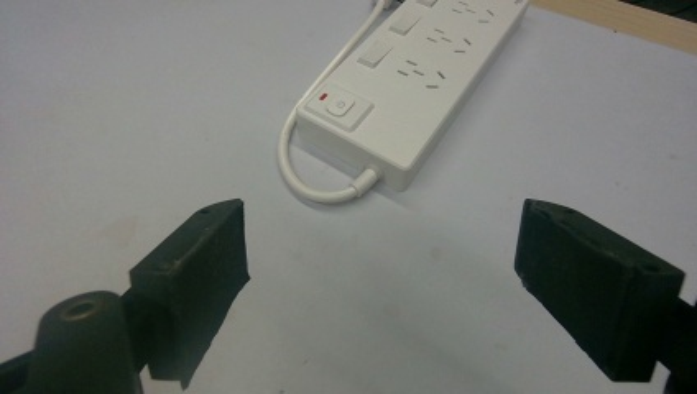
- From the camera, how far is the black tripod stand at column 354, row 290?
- I can't spot any black tripod stand.
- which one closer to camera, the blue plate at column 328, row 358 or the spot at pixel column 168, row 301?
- The camera can't see the blue plate from here.
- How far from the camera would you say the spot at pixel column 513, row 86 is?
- Looking through the camera, the spot at pixel column 513, row 86 is about 277 millimeters away.
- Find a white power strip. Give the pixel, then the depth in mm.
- column 411, row 91, 240 millimeters
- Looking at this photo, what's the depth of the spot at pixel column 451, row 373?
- The camera sees the spot at pixel column 451, row 373 at a depth of 176 millimeters.
